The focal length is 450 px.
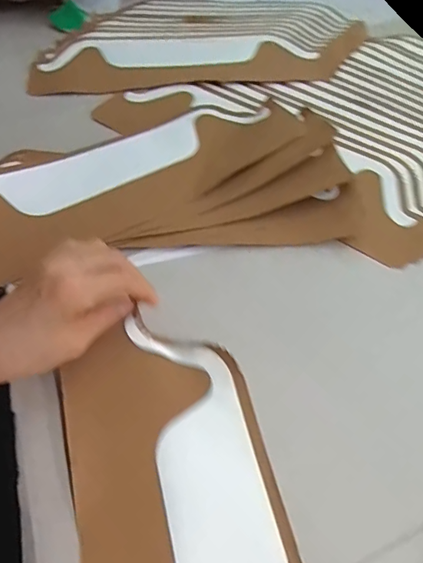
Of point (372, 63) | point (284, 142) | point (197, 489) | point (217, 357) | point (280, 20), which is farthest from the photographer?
point (280, 20)

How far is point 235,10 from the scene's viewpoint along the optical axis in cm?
74.9

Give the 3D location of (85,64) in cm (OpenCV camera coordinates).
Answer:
(-17.8, -30.7, 64.0)

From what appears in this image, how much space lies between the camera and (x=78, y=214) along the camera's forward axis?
454 mm

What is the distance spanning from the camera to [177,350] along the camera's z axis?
0.361m

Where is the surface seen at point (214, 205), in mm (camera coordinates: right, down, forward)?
(3, -78, 464)

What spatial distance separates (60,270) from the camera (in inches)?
12.07

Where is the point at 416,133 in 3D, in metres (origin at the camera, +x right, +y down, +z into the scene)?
(0.246, -0.178, 0.540)

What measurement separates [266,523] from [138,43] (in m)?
0.648

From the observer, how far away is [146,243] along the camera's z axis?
17.35 inches

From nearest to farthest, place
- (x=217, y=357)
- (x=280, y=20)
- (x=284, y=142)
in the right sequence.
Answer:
(x=217, y=357) → (x=284, y=142) → (x=280, y=20)

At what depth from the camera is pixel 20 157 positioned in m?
0.483

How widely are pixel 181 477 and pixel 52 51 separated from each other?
1.989ft

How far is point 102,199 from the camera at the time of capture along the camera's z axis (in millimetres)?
464

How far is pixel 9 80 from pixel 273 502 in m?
0.595

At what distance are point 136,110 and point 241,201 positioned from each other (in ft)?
0.722

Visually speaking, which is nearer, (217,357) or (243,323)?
(217,357)

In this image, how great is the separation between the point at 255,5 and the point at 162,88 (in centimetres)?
29.4

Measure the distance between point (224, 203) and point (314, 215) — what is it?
92 mm

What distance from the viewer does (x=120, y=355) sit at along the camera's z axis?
35.6 centimetres

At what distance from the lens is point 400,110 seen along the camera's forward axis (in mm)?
578

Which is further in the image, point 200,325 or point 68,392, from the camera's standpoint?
point 200,325

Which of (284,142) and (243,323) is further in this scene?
(284,142)
